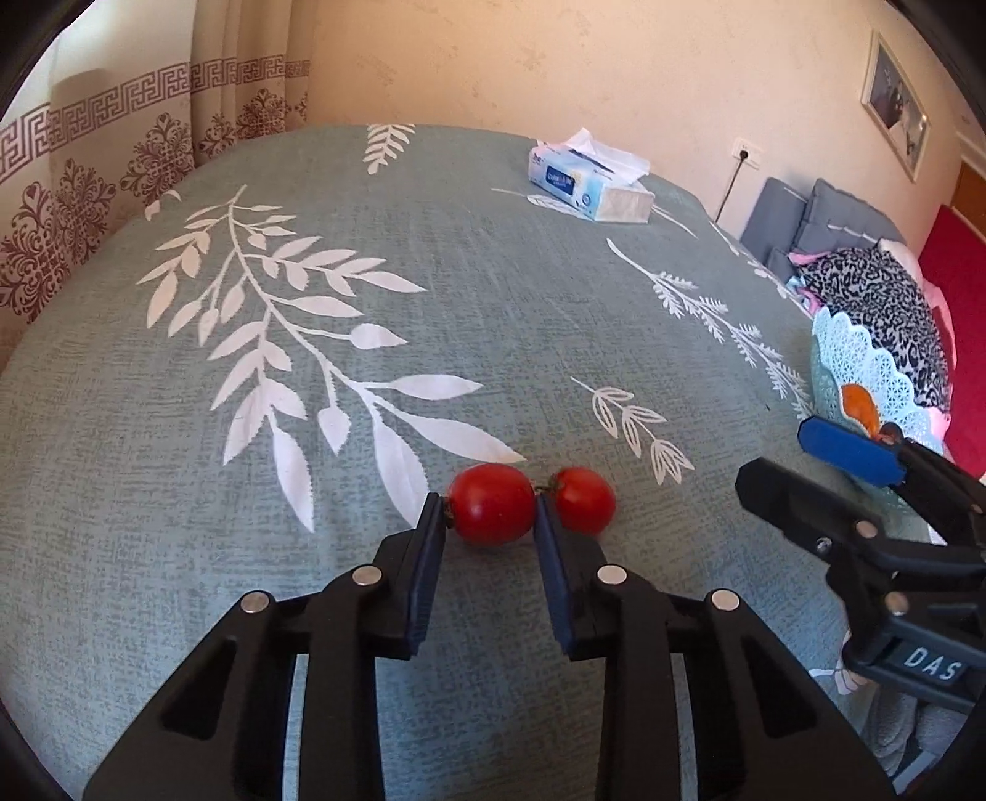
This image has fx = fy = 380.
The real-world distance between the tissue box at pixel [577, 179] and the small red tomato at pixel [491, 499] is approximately 350 mm.
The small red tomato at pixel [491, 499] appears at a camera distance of 109 mm.
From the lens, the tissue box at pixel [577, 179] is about 328 mm away.
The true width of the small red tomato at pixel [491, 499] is 27 mm.
